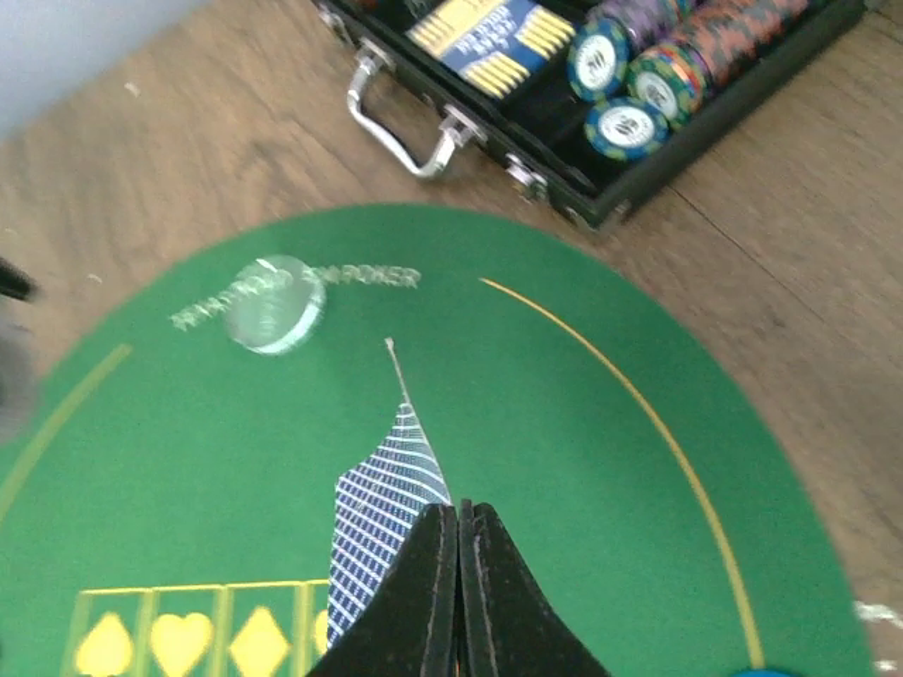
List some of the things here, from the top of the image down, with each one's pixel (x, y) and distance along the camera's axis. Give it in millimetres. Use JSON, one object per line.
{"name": "poker chip", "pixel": [600, 54], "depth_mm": 297}
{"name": "poker chip", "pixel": [663, 76], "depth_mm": 266}
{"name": "poker chip", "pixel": [625, 129], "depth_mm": 281}
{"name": "black poker case", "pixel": [535, 133], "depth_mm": 308}
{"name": "green poker mat", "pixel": [167, 504], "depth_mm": 299}

